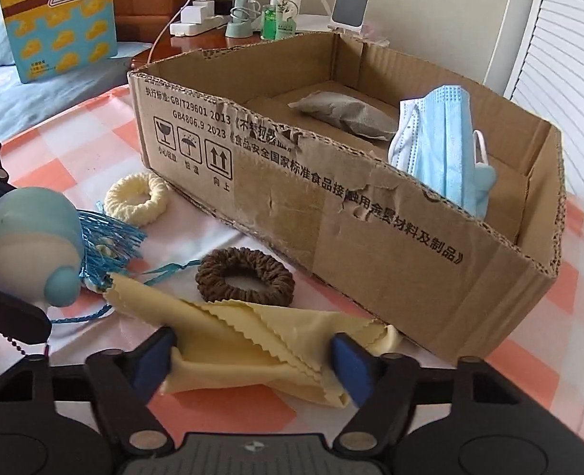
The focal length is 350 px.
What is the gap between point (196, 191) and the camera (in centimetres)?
21.8

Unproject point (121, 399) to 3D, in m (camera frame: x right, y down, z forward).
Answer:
(-0.036, 0.035, 0.065)

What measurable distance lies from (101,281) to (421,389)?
147 mm

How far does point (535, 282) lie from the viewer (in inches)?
4.17

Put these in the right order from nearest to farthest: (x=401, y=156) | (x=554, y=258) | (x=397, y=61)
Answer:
1. (x=554, y=258)
2. (x=401, y=156)
3. (x=397, y=61)

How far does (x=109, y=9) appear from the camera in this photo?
0.577 meters

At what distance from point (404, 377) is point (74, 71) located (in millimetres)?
814

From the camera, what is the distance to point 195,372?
119 millimetres

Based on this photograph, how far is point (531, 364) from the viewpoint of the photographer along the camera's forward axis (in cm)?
16.4

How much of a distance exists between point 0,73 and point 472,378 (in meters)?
1.101

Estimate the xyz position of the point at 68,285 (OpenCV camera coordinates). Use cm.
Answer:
(-8.2, 1.7, 11.2)

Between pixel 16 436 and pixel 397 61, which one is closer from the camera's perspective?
pixel 16 436

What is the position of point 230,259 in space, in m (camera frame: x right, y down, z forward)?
(-0.032, 0.011, 0.182)

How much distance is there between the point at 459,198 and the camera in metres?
0.177

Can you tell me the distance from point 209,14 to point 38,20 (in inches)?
15.82

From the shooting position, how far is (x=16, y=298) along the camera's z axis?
96mm

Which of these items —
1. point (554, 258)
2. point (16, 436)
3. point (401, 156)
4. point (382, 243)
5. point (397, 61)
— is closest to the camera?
point (16, 436)

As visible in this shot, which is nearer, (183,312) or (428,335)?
(183,312)

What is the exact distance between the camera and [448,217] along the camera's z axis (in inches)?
4.68

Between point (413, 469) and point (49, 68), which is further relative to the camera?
point (49, 68)

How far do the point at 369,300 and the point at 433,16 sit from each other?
2.917 feet

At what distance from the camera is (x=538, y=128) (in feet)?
0.872

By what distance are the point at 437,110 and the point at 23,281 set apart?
0.732 feet
